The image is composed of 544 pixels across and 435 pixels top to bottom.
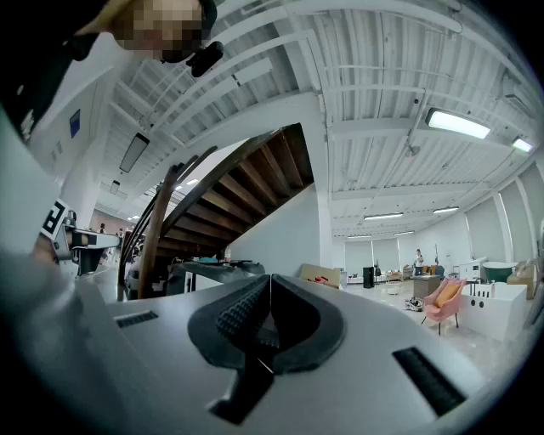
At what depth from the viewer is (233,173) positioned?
4.619 feet

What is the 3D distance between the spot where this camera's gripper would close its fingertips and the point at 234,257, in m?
2.396

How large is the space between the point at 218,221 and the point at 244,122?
1.319 metres

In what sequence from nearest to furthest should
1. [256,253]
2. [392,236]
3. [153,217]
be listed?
1. [153,217]
2. [256,253]
3. [392,236]

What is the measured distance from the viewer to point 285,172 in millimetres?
1818

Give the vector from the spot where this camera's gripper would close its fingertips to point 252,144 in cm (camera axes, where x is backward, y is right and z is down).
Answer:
(-107.6, -19.6, -75.0)

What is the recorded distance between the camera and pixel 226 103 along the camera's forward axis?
1.051 metres

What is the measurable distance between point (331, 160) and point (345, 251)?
5.558 meters

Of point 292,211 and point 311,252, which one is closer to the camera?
point 311,252

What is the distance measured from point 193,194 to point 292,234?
153.7 centimetres

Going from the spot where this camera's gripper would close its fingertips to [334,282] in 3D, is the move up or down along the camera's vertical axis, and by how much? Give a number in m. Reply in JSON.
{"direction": "down", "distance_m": 0.881}

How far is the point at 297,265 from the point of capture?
1898 mm

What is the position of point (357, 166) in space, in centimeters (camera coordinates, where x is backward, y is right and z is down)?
(-181.9, 138.9, -77.0)

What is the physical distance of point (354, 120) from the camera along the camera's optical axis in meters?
1.085

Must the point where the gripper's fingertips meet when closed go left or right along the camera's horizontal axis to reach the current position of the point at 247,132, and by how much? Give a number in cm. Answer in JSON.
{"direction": "left", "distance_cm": 24.0}

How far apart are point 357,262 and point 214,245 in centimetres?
610.3

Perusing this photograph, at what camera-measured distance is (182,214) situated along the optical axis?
4.283ft

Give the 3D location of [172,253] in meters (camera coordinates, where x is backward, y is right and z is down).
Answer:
(-1.711, -1.605, 0.636)

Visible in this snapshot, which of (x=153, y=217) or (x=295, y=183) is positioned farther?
(x=295, y=183)

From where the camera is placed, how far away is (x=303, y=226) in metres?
2.050

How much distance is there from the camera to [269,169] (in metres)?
1.532

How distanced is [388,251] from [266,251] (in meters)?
5.797

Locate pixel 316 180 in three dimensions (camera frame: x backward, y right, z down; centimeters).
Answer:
(-190.4, 68.4, -51.9)

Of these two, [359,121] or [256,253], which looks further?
[256,253]

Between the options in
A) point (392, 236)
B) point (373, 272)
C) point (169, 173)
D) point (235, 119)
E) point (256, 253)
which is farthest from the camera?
point (373, 272)

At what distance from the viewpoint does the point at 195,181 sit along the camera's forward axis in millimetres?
1394

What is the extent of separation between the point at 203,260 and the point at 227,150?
1201 millimetres
